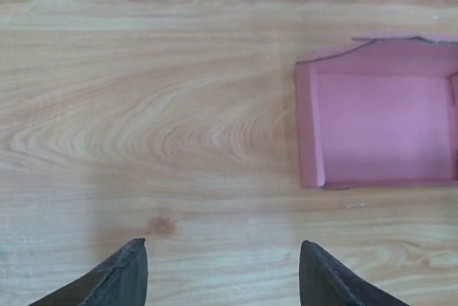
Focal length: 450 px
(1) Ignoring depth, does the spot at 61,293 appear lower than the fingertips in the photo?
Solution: yes
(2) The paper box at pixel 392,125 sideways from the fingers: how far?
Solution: 4.6 in right
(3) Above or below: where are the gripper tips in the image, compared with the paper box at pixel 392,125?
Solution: below
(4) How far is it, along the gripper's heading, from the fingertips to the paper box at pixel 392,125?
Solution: 6.2 in
